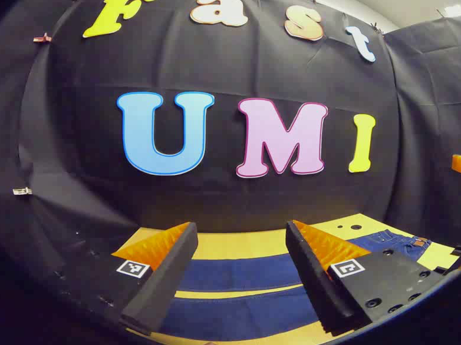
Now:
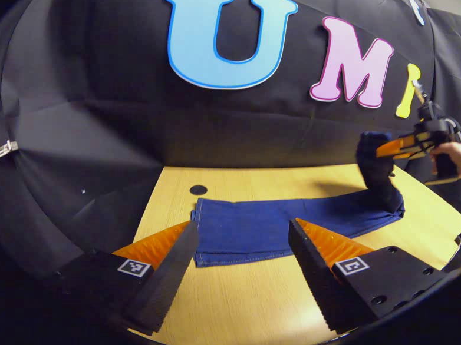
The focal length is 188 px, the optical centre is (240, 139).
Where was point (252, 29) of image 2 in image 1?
[178, 127]
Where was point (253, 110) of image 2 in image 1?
[192, 188]
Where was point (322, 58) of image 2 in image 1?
[243, 141]
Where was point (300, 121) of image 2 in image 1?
[237, 195]
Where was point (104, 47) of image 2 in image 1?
[87, 139]
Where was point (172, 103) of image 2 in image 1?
[134, 183]
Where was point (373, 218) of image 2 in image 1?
hidden
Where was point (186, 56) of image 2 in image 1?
[136, 151]
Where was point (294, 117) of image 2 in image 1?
[229, 192]
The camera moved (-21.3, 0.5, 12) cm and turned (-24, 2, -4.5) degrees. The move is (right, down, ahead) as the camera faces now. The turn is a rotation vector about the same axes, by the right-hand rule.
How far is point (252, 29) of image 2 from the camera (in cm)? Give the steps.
Match in image 1: (178, 127)
Lens distortion: too large to triangulate
Estimated depth ~ 34.8 cm
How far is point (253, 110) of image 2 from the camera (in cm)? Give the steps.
Match in image 1: (192, 188)
Lens distortion: too large to triangulate
Estimated depth ~ 47.3 cm
